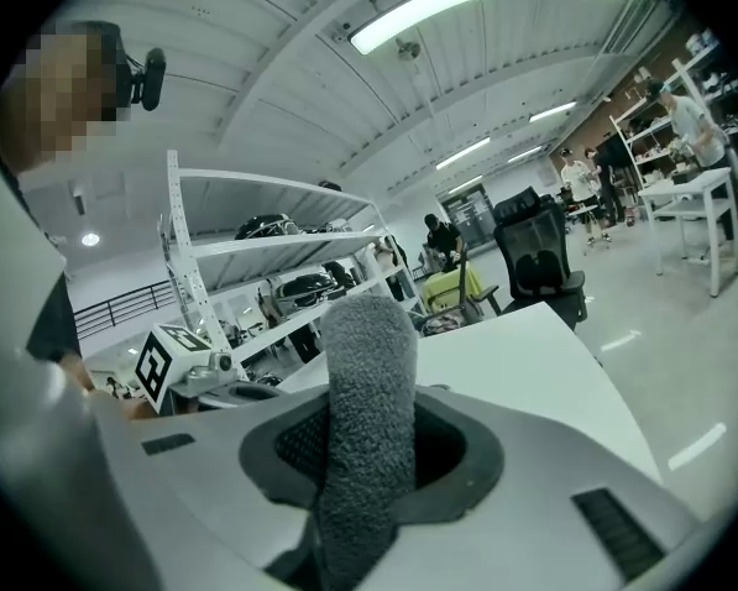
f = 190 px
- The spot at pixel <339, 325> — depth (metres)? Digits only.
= 0.082
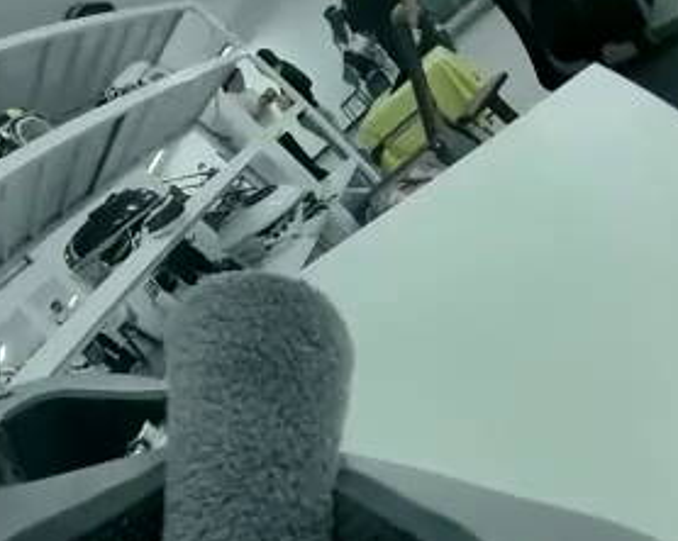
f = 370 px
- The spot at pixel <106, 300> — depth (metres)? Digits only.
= 0.732
